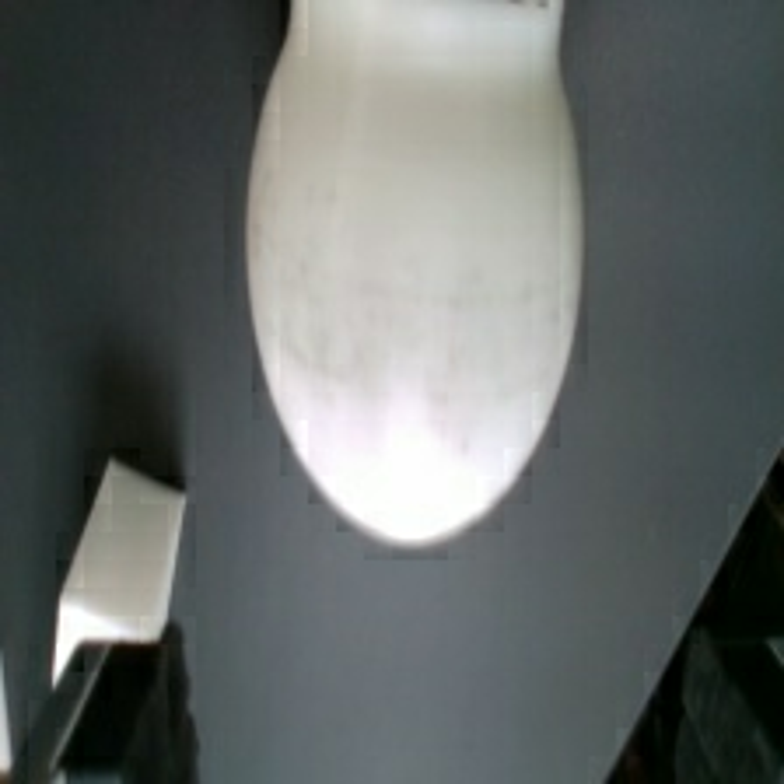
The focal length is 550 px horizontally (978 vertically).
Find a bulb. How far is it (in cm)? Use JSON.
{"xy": [414, 211], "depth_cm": 7.8}
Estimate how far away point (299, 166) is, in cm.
8.2
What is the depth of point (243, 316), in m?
0.14
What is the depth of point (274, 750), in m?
0.19
